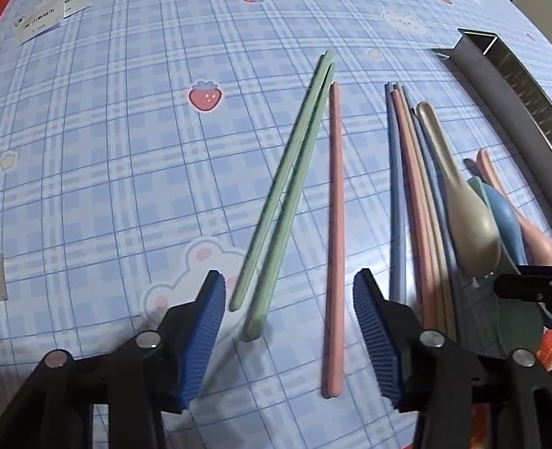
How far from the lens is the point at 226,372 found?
0.514ft

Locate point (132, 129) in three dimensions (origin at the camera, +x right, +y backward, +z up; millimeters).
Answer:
(-99, -199, 63)

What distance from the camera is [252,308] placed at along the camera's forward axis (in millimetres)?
172

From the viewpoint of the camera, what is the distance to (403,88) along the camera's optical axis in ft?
0.834

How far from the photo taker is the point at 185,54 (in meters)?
0.233

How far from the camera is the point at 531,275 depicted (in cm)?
16.7

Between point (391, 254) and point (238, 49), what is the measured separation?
0.203 meters

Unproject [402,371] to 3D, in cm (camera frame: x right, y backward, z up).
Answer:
(2.9, -6.5, -3.5)

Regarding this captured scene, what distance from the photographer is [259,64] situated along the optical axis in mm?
240

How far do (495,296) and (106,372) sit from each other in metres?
0.245

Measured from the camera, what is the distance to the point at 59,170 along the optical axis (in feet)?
0.585

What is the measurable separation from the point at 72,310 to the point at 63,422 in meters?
0.120

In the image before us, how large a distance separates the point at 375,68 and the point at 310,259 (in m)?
0.195

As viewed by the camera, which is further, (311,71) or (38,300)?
(311,71)

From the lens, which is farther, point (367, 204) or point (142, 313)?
point (367, 204)

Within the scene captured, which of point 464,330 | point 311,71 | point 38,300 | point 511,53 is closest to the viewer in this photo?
point 38,300

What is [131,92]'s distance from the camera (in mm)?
210

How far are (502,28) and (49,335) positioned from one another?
738mm

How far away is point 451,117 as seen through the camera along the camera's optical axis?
260mm

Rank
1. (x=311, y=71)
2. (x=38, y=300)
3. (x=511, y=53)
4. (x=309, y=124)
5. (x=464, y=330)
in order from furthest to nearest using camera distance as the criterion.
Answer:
(x=511, y=53), (x=311, y=71), (x=309, y=124), (x=464, y=330), (x=38, y=300)

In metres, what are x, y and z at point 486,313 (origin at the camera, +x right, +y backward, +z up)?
(0.151, -0.192, -0.068)

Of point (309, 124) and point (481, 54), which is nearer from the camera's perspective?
point (309, 124)

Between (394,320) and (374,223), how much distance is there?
0.129 metres
